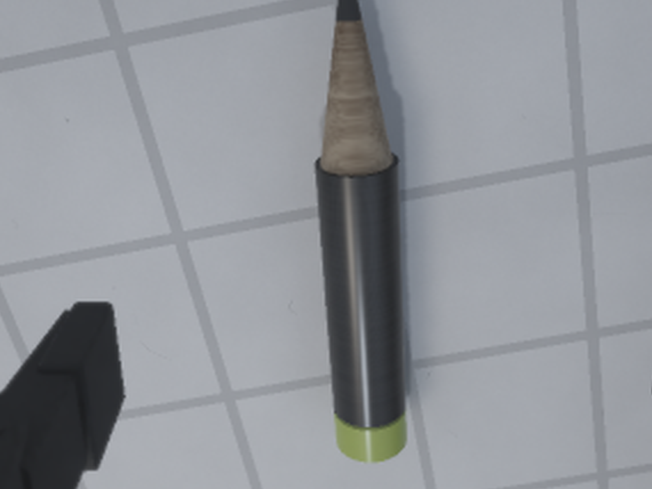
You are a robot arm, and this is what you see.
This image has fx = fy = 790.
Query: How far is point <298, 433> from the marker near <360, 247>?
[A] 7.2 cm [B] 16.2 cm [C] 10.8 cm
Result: [A]
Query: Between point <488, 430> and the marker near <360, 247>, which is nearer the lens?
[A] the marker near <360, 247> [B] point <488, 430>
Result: [A]
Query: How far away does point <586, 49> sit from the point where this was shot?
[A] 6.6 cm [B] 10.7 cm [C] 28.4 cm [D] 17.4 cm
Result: [D]
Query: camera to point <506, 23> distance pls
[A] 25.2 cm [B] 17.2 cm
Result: [B]
